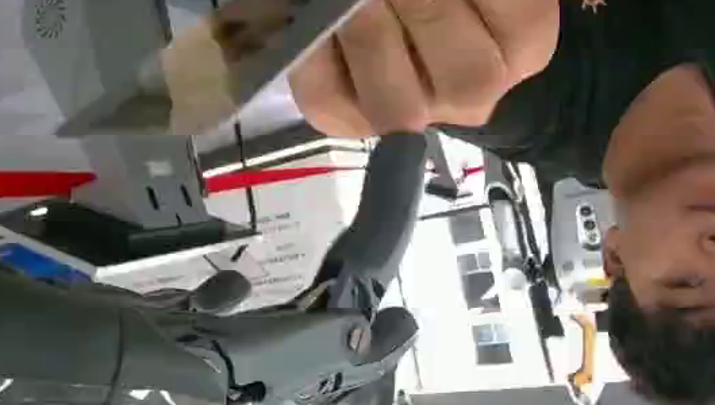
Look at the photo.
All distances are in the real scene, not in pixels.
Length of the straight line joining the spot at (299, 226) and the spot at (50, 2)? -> Somewhere around 11.6 ft.
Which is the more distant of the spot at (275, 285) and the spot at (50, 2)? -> It would be the spot at (275, 285).
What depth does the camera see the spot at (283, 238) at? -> Approximately 15.0 ft.
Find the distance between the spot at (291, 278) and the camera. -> That's 15.1 ft.
